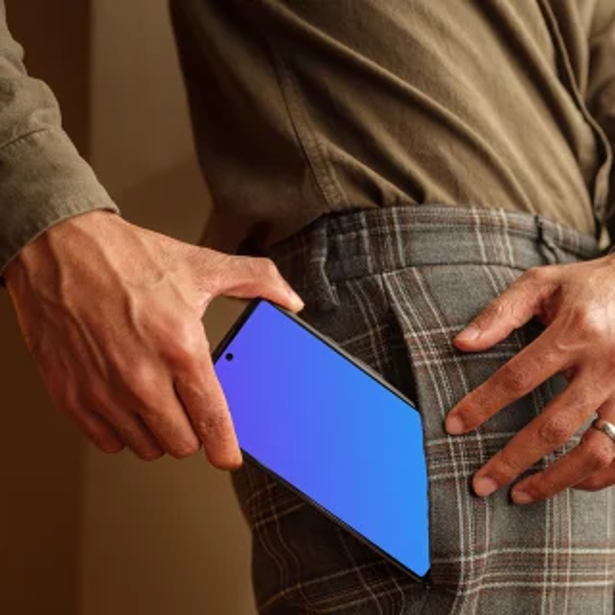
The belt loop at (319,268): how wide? 1.0 cm
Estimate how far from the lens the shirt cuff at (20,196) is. 56.8 cm
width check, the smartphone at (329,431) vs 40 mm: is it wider yes
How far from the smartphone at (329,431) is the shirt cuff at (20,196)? 18.3 cm
